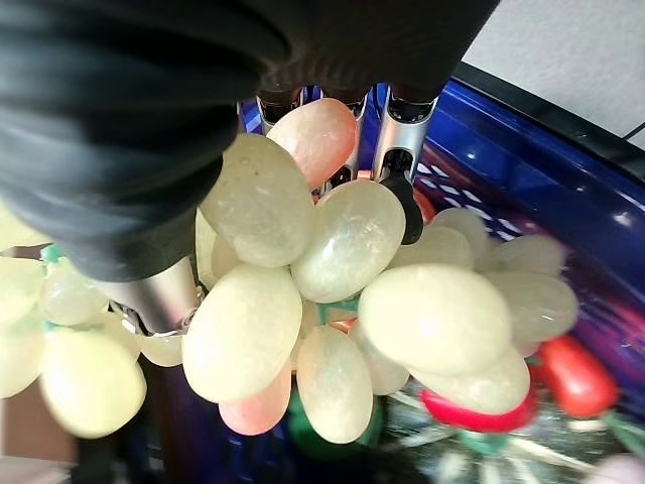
1. Estimate the camera's range to the spot at pixel (301, 135). I need it in cm. Round it. Use a full sentence.
The spot at pixel (301, 135) has a depth from the camera of 11 cm.
2. In this photo, does the spot at pixel (248, 257) lie less than 5 cm from the point the shot was taken from?
no
3. Tell me how far into the scene the spot at pixel (399, 359) sits, measured from the camera. I need it in cm. Round it. Use a full sentence.
By my estimate, the spot at pixel (399, 359) is 8 cm from the camera.
4. the depth at the spot at pixel (482, 389)? I need it in cm. Round it. Use a full sentence.
In this image, the depth of the spot at pixel (482, 389) is roughly 8 cm.
